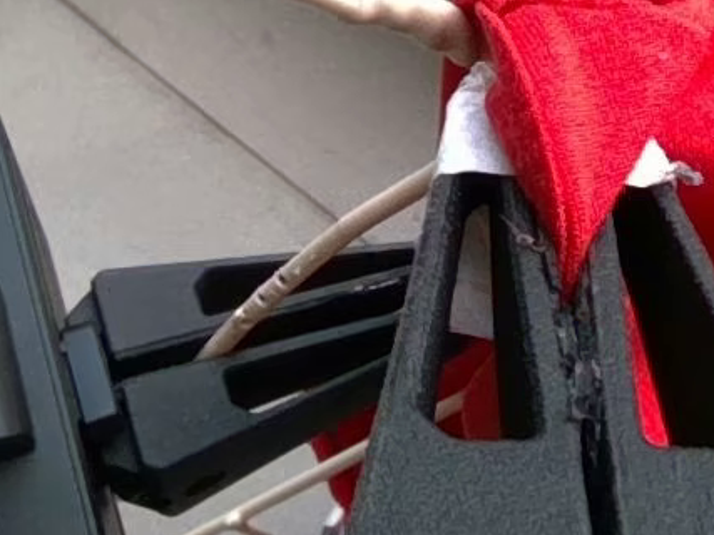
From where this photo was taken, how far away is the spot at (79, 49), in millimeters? 975 millimeters
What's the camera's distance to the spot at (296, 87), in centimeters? 92.5 centimeters
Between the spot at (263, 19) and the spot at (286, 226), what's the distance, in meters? 0.190 meters
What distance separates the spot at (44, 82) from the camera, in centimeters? 97.5 centimeters
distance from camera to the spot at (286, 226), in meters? 0.903 meters
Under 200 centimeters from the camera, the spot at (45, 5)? yep
